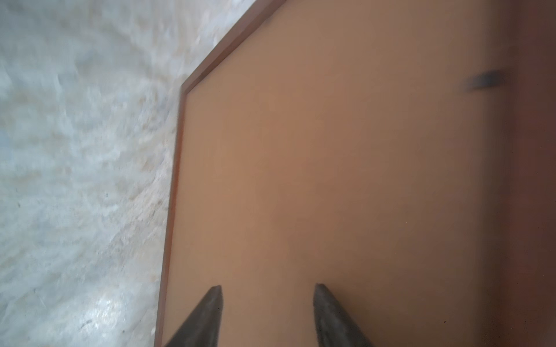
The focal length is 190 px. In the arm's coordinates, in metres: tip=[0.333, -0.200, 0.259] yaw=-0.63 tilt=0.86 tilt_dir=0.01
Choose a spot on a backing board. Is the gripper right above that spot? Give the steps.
Backing board: pixel (331, 150)
Where the gripper would land: (147, 223)
Error right in the image ≈ 0.024 m
Error up in the image ≈ 0.066 m
Image right, in the arm's axes = (cos(yaw), sin(yaw)) = (cos(-0.63), sin(-0.63)) = (0.808, -0.589)
Image up, in the arm's axes = (-sin(yaw), cos(yaw)) = (0.589, 0.808)
Move = error right · image right + error up · image up = 0.024 · (0.808, -0.589) + 0.066 · (0.589, 0.808) = (0.058, 0.039) m
Target = tip + move = (0.333, -0.200) + (0.058, 0.039) = (0.391, -0.161) m
Length of the move = √(0.058² + 0.039²) = 0.070 m
Lined up (within 0.02 m)? 0.070 ≥ 0.02, so no
